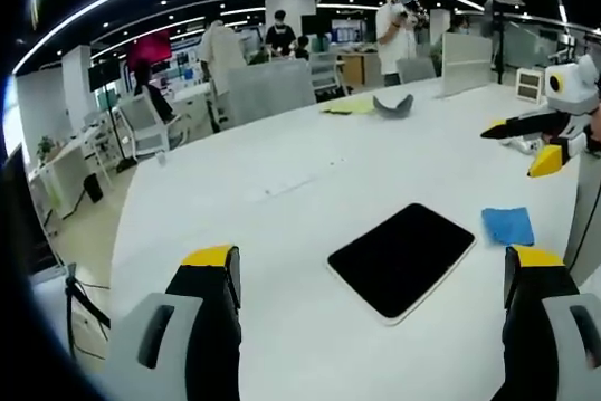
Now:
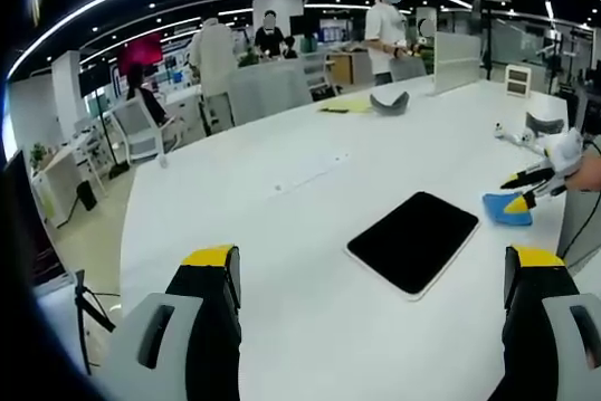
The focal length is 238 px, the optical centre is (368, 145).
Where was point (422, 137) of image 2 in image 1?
[424, 143]
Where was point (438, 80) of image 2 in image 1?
[446, 83]
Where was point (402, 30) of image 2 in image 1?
[412, 31]
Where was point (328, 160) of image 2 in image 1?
[324, 164]
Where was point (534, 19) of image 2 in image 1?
[548, 23]
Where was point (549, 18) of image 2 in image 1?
[562, 22]
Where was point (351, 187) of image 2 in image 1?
[342, 194]
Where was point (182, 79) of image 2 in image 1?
[193, 76]
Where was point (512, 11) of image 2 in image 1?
[525, 15]
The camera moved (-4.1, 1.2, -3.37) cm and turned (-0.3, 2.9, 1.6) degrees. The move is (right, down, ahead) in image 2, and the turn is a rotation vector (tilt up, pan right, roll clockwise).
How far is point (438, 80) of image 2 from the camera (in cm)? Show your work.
In image 1: (446, 83)
Lens distortion: small
Corrected for the turn = (446, 83) rotated by (0.3, -2.9, -1.6) degrees = (431, 81)
Shift in x = 431 - 438 = -7 px, too small to triangulate
Depth by eye ≈ 129.1 cm
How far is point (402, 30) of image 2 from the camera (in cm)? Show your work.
In image 1: (412, 31)
Lens distortion: too large to triangulate
Depth by eye ≈ 176.2 cm
